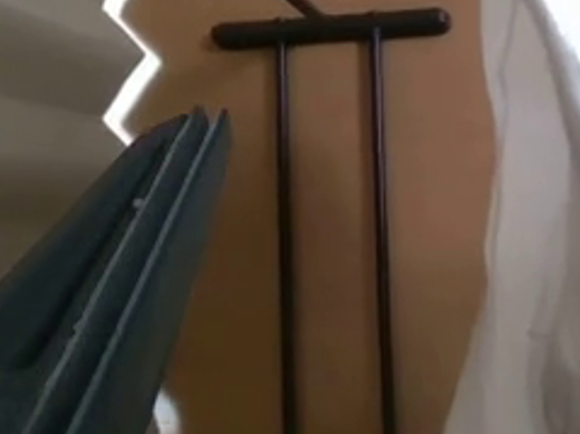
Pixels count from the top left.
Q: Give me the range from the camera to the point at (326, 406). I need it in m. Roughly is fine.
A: 1.30
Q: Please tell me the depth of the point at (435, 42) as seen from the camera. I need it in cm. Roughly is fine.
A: 126
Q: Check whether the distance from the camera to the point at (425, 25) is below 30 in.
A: no
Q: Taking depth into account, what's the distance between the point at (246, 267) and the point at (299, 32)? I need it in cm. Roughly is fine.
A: 40
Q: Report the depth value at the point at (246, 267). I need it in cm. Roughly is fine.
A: 135
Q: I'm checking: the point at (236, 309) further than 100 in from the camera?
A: no
